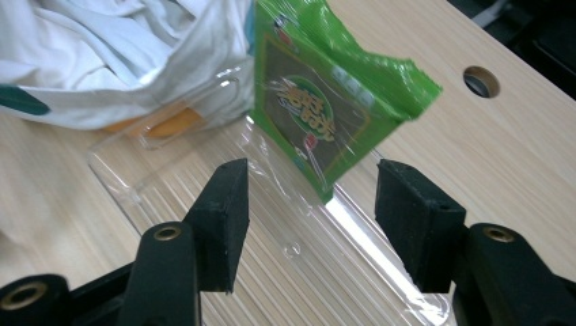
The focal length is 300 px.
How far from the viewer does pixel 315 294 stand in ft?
0.791

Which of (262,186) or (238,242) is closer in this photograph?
(238,242)

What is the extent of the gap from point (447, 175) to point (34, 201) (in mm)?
378

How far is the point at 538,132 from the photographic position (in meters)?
0.344

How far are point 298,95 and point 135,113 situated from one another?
0.113 metres

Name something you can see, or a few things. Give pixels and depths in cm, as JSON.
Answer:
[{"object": "green plastic snack packet", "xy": [318, 107], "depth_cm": 19.0}]

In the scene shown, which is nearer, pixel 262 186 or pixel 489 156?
pixel 262 186

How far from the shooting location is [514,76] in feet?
1.227

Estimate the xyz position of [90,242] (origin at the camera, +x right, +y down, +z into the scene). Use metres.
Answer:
(-0.157, 0.064, 0.233)

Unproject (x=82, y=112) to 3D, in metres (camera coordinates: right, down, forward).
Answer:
(-0.140, -0.035, 0.200)

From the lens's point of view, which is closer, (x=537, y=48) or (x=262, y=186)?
(x=262, y=186)

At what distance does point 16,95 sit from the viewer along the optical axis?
0.187 meters

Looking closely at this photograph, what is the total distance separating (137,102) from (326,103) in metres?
0.122

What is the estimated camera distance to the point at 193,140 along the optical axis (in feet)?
0.912

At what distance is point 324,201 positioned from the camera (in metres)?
0.270

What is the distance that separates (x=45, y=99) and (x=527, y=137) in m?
0.459

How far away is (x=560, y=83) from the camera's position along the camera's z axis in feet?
2.574

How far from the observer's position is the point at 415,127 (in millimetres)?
321
